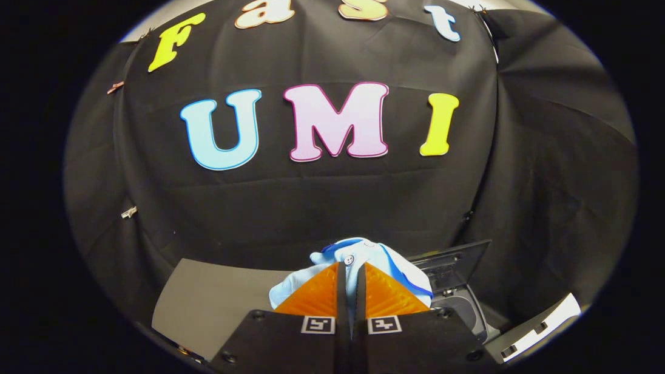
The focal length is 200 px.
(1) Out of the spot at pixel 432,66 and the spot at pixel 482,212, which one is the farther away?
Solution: The spot at pixel 482,212 is more distant.
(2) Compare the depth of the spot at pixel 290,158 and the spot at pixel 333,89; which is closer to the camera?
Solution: Going with the spot at pixel 333,89.
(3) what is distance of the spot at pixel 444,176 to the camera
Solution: The depth is 78.7 cm.
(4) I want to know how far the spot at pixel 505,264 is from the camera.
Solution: Approximately 64.4 cm.
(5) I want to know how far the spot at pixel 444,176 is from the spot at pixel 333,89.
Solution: My estimate is 64.1 cm.
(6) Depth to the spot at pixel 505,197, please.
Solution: Somewhere near 67.0 cm.
